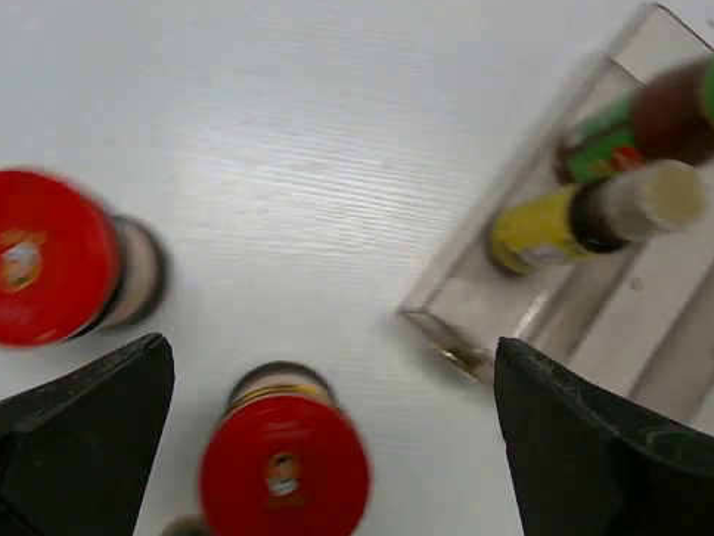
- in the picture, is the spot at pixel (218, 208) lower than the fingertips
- No.
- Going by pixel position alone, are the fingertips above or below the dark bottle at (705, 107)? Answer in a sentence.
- The fingertips appear below the dark bottle at (705, 107) in the picture.
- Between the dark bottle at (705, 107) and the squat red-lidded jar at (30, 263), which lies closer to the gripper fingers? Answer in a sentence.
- For the dark bottle at (705, 107) versus the squat red-lidded jar at (30, 263), the item nearer the tool tip is the squat red-lidded jar.
